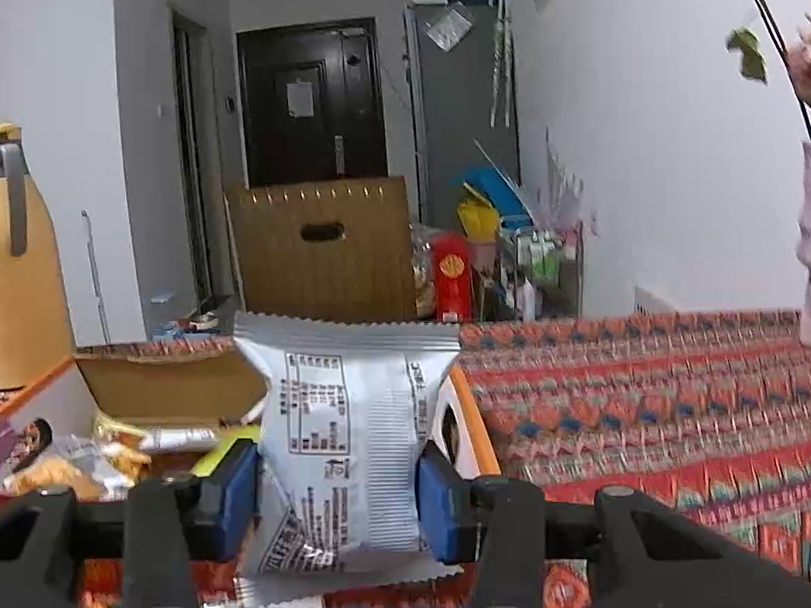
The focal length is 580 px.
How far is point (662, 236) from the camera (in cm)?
124.1
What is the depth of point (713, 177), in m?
0.962
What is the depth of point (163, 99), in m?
3.072
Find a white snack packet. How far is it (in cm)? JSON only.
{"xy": [353, 393], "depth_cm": 13.0}
